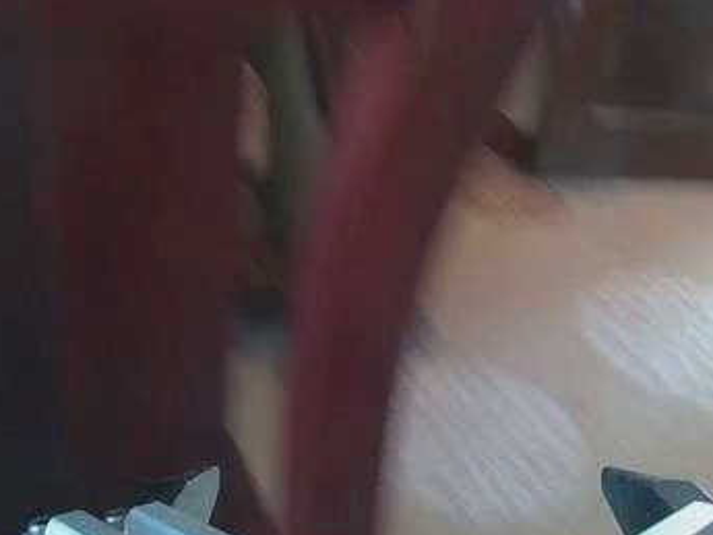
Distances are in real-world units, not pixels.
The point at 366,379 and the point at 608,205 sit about 61.2 inches from each other.
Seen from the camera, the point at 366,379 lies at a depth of 18.4 inches.
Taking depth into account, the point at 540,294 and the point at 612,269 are 8.8 inches apart.
